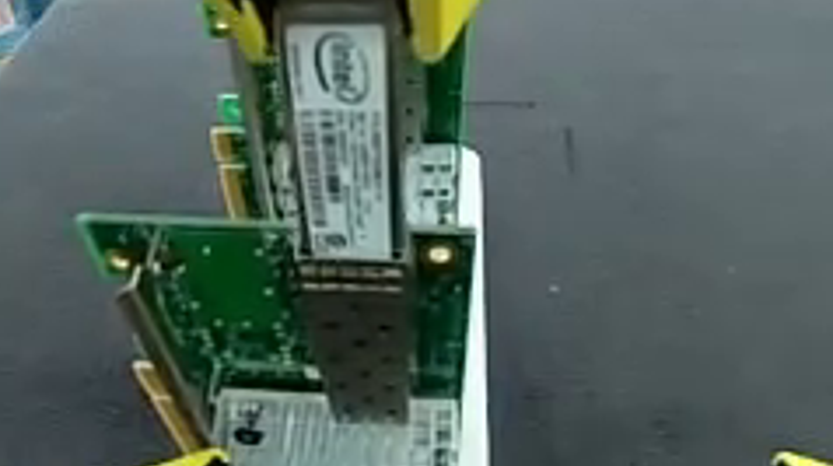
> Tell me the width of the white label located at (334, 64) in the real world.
1.2 cm
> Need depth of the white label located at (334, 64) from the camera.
8.6 cm
